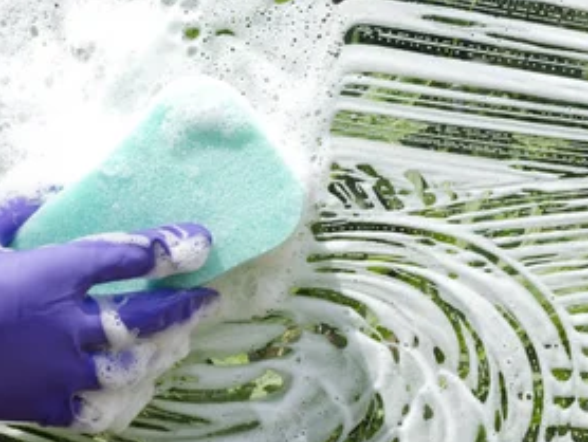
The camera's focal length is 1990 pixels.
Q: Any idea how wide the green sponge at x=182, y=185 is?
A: roughly 10.3 cm
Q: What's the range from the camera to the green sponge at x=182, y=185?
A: roughly 105.4 cm
